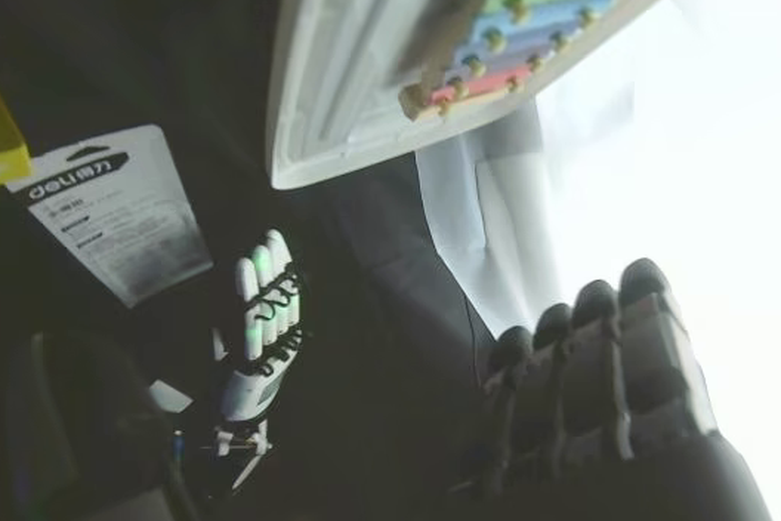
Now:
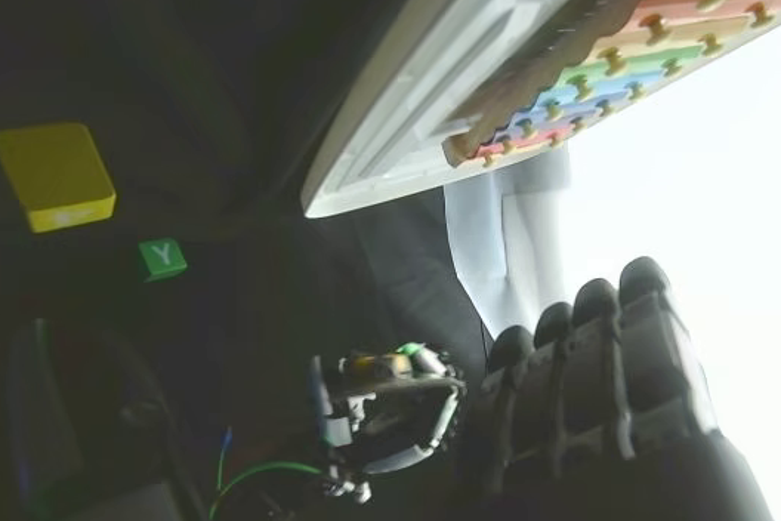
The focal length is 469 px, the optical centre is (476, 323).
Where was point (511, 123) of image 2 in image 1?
[455, 60]
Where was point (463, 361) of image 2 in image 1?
[454, 339]
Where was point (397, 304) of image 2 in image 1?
[382, 284]
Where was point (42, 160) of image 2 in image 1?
out of view
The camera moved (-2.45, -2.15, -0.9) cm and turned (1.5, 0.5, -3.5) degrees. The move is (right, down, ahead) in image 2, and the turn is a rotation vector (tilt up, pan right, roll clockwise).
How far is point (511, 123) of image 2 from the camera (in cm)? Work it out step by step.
Match in image 1: (455, 60)
Lens distortion: small
Corrected for the turn = (455, 60) rotated by (-1.5, -0.5, 3.5) degrees = (467, 75)
Shift in y = 75 - 123 = -48 px
Pixels from centre = 75 - 323 = -248 px
Depth = (focal length * move down - pixels from centre * move ahead) / shift = (469 * (-2.15) - (-248) * (-0.9)) / (-48) = (-1008.35 - 223.2) / (-48) = -1231.55 / (-48) = 25.7 cm
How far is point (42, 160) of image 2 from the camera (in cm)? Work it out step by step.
Match in image 1: out of view, so can't triangulate
Depth by eye: about 15.3 cm
